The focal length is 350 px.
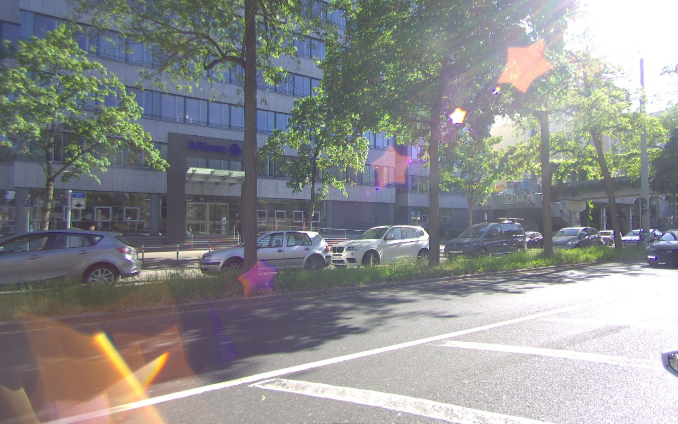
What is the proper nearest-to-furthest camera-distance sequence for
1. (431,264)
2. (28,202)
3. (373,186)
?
(431,264) < (28,202) < (373,186)

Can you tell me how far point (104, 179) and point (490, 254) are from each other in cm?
2556

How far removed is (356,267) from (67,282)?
22.7ft

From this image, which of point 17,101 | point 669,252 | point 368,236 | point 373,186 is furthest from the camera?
point 373,186

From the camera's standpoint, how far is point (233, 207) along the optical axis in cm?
2999

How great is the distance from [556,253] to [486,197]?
870 inches

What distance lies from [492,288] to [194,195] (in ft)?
90.8

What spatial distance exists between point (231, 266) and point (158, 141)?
21610 millimetres

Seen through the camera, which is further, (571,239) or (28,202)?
(571,239)

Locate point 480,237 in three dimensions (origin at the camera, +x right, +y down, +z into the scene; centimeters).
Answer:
(619, 98, 1546)

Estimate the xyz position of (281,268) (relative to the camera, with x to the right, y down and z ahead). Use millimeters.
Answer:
(-1575, 1357, 9195)

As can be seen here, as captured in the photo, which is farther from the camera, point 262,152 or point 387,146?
point 387,146

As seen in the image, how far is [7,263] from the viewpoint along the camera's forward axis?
292 inches

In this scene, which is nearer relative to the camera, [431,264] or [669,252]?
[431,264]

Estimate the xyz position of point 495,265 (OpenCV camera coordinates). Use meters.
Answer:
(5.30, 1.67, 11.97)

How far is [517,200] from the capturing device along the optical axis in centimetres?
3278

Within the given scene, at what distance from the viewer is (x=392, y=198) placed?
124 feet

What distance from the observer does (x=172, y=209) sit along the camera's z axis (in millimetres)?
23900

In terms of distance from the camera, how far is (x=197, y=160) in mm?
28131

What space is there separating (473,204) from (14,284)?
36663mm

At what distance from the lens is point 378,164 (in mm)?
37471

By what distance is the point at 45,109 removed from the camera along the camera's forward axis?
14965 millimetres

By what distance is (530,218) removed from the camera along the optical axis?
37368 mm
